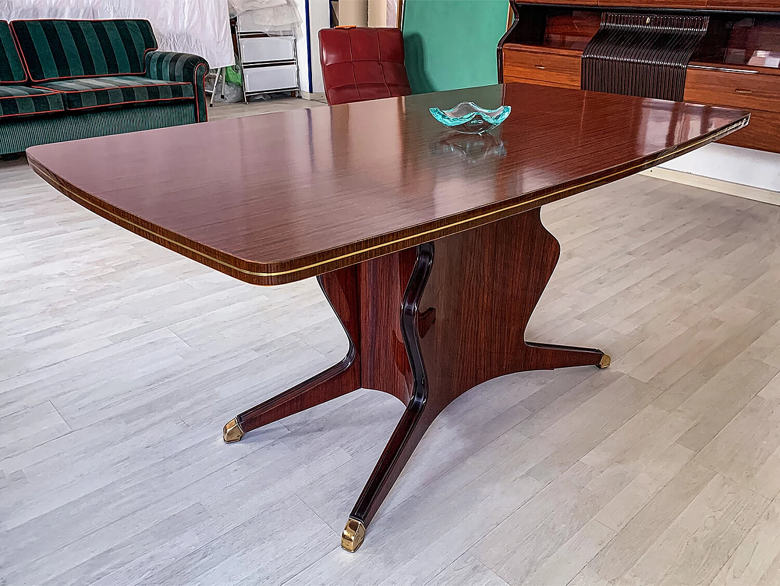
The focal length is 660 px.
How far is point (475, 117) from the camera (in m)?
1.55
